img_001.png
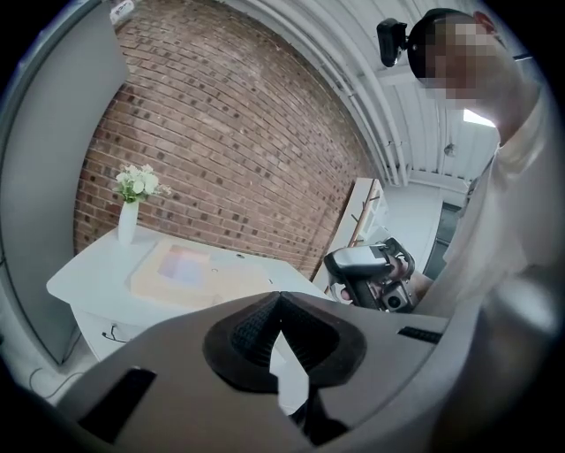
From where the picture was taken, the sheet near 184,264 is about 479 millimetres away.
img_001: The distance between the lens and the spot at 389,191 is 2139 millimetres.
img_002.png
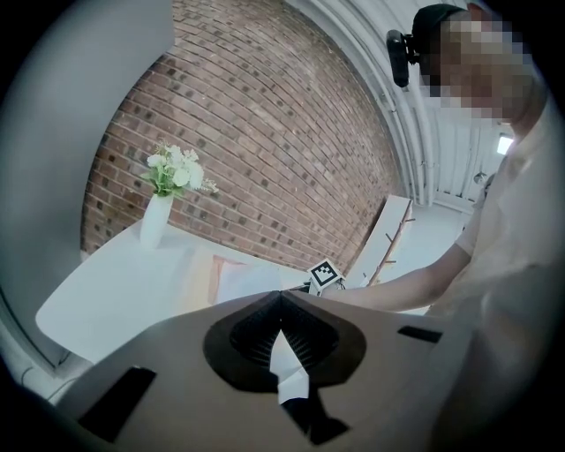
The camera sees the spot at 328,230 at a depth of 1057 millimetres.
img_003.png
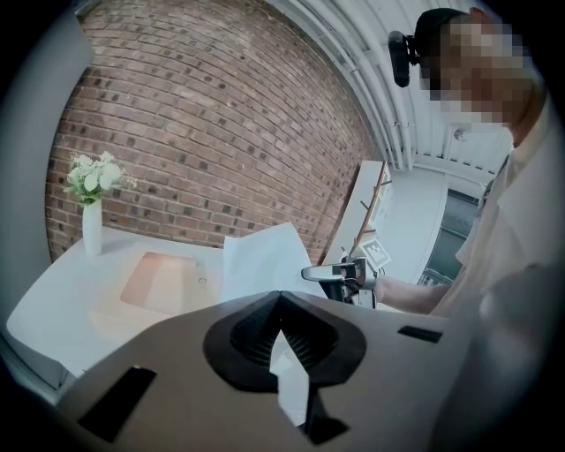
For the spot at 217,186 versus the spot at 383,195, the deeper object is the spot at 383,195.
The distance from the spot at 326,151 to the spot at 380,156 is 1506 millimetres.
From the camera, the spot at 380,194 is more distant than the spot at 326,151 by 195 millimetres.
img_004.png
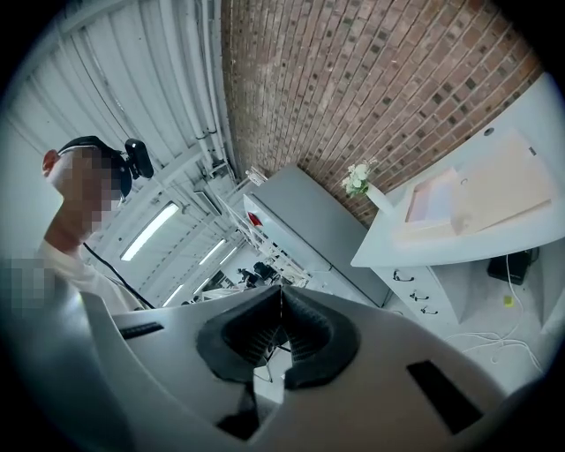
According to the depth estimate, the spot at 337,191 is 1139 millimetres from the camera.
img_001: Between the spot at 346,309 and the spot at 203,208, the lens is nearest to the spot at 346,309.
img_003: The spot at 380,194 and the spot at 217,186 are 1461 millimetres apart.
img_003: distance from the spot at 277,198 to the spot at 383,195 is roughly 1229 millimetres
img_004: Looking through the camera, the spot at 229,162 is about 2356 millimetres away.
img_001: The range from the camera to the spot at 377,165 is 1907 millimetres.
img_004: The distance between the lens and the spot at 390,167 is 664 millimetres.
